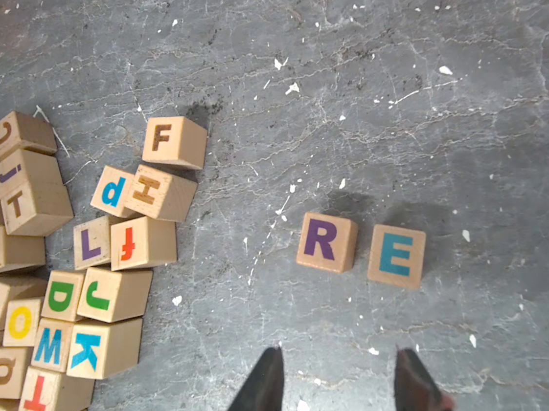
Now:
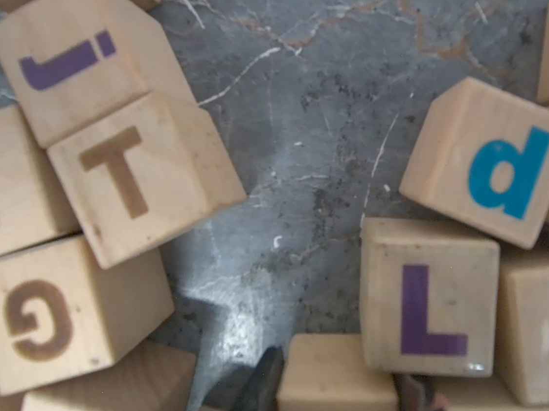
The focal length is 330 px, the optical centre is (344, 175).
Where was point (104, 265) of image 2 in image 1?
[8, 233]
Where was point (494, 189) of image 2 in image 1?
[109, 197]
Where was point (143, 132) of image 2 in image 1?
[23, 192]
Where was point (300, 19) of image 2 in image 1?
[96, 151]
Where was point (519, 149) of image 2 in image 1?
[116, 184]
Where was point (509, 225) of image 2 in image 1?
[112, 209]
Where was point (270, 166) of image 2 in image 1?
[82, 205]
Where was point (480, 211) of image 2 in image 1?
[104, 205]
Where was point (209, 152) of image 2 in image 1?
[51, 198]
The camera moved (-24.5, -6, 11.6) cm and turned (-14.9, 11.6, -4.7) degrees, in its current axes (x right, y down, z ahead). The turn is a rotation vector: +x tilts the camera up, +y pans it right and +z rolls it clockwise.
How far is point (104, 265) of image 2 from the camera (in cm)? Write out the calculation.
In image 1: (8, 233)
Lens distortion: small, but non-square pixels can throw off triangulation
Depth ≈ 7.7 cm
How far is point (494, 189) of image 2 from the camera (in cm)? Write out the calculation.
In image 1: (109, 197)
Lens distortion: small
With the camera's turn undone = (109, 197) rotated by (14.9, -11.6, 4.7) degrees = (-17, 79)
Disparity in x = -17 - 494 = -511 px
Pixels from centre = -17 - 344 = -361 px
Depth = (focal length × move right - pixels from centre × move ahead) / disparity = (330 × (-24.5) - (-361) × 11.6) / (-511) = (-8085 - (-4187.6)) / (-511) = -3897.4 / (-511) = 7.6 cm
